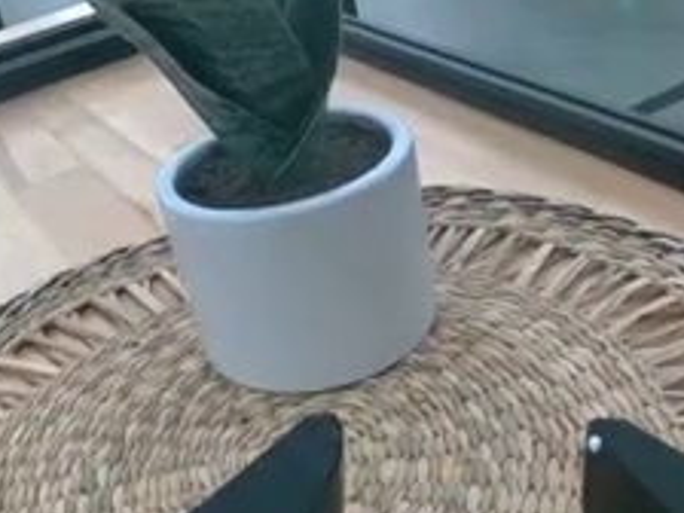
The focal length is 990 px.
Input: Which object lies further away from the lens, the point at (639, 151) or the point at (679, 471)? Use a full sentence.
Output: Ranking the point at (639, 151) and the point at (679, 471) by depth, the farther comes out as the point at (639, 151).
Input: Could you estimate how far the point at (102, 117) is from the camera, in mm? Use a full sentence.
Output: The point at (102, 117) has a depth from the camera of 673 mm.
Input: Give the depth of the point at (563, 215) relative to the camera. [mm] Use a full sentence.
Output: Along the camera's viewing axis, the point at (563, 215) is 441 mm out.
Input: Which is the more distant of the point at (422, 4) and the point at (633, 416)? Use a full sentence.
Output: Of the point at (422, 4) and the point at (633, 416), the more distant from the viewpoint is the point at (422, 4).
Input: I want to know how far the point at (316, 410) is from the camera. [mm] Use a full sentence.
Output: The camera is separated from the point at (316, 410) by 357 mm.
